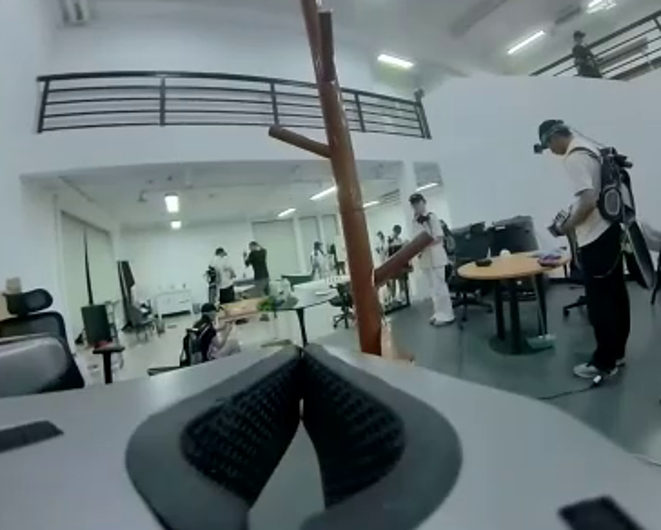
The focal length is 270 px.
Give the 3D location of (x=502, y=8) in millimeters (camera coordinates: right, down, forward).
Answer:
(3908, -5207, 3822)

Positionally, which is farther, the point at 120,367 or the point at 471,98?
the point at 471,98

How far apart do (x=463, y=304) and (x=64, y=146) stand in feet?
18.83

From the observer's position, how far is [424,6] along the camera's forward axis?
3.87 metres

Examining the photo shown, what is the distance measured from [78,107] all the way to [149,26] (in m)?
1.79

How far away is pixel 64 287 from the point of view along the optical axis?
3.11 metres

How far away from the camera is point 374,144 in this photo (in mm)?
4287

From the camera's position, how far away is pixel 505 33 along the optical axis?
14.763 feet

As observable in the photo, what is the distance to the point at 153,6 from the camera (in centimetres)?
248.0

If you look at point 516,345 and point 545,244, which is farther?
point 545,244

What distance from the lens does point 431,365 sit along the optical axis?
2.61 meters

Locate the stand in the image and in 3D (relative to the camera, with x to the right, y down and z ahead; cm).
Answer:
[336, 140], at (1.1, -16.3, 33.8)

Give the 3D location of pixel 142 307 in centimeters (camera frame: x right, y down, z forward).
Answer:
(-401.9, 107.4, 525.9)

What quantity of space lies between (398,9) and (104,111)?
550.5cm

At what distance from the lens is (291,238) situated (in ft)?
21.99

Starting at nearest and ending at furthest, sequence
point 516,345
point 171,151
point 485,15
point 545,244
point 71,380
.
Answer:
point 71,380, point 516,345, point 171,151, point 545,244, point 485,15

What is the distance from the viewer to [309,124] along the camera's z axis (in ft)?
12.43

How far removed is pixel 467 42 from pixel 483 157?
3.71 meters
